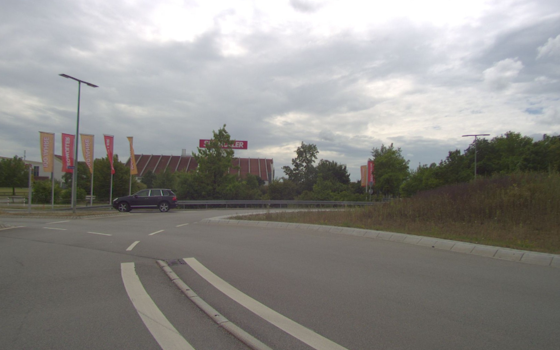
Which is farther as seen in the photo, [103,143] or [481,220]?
[103,143]

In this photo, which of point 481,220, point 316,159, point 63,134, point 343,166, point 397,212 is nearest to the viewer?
point 481,220

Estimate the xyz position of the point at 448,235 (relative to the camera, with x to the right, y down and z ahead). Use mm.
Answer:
(5513, 1946, 11803)

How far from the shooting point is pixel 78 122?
20.3 m

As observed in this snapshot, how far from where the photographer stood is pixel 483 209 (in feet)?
49.7

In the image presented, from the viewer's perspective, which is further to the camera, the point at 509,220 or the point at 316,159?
the point at 316,159

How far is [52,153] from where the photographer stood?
1390 inches

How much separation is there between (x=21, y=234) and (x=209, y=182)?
3167 cm

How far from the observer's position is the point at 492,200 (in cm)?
1610

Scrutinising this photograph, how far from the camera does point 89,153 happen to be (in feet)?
117

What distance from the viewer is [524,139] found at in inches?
2645

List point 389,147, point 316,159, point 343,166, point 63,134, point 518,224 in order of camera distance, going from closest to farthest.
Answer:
point 518,224
point 63,134
point 316,159
point 389,147
point 343,166

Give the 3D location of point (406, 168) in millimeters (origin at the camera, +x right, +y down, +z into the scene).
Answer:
(22578, -1183, 63777)

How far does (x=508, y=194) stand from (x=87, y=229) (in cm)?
1778

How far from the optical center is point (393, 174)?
61565mm

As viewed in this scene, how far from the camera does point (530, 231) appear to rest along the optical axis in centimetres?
1247

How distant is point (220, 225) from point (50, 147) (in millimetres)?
29983

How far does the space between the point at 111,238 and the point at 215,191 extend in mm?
29375

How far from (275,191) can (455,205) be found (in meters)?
34.2

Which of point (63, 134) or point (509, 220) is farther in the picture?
point (63, 134)

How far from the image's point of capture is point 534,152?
50.1 m

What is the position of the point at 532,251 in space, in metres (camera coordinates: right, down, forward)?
(5.75, 1.71, 8.35)

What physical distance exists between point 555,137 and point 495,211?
5405 centimetres
